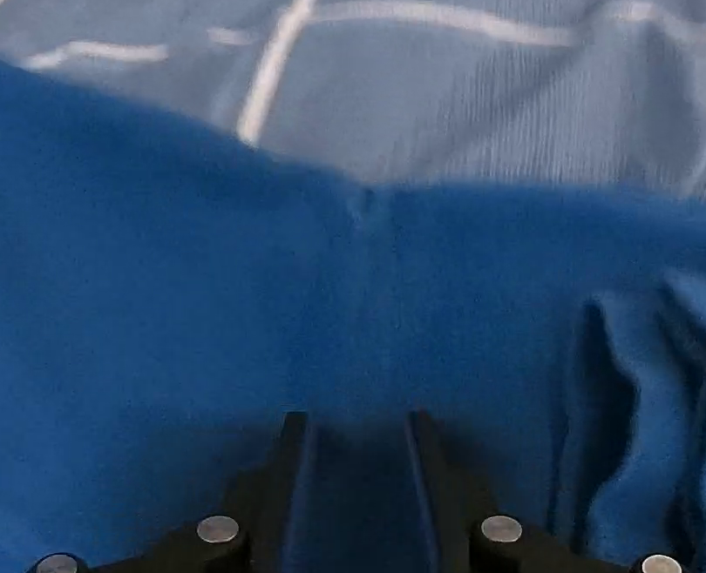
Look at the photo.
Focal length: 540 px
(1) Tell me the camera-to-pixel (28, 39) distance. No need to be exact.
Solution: Around 284 millimetres
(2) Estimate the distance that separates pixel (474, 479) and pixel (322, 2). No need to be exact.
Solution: Around 230 millimetres
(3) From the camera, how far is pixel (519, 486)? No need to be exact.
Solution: Around 104 millimetres
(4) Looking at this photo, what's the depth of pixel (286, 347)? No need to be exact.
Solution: Around 135 millimetres
